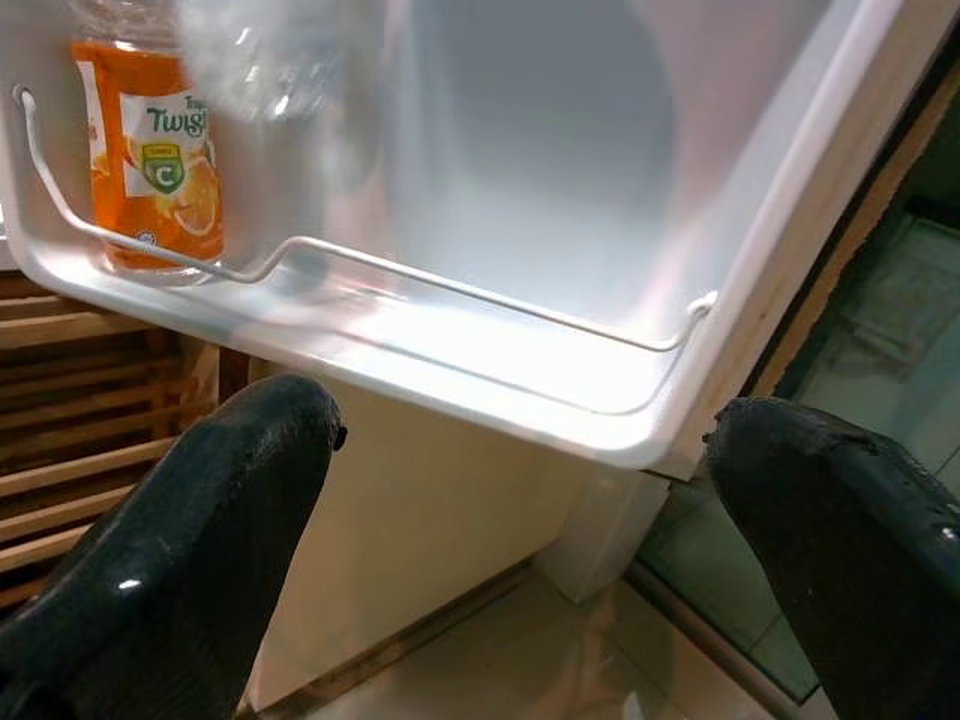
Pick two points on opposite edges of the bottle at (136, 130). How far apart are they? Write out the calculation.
Real size ~ 5.1 cm
Edge pixels: (89, 137), (207, 122)
Size in pixels = sqrt((207 - 89)**2 + (137 - 122)**2) = 119 px
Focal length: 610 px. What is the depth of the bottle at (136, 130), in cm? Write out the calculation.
Depth = focal length * real size / size in pixels = 610 * 5.1 / 119 = 26.1 cm
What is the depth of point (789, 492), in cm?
8.0
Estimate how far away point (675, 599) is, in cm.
99.6
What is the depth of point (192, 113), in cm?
25.2
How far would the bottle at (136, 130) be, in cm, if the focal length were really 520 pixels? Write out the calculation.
Depth = focal length * real size / size in pixels = 520 * 5.1 / 119 = 22.3 cm
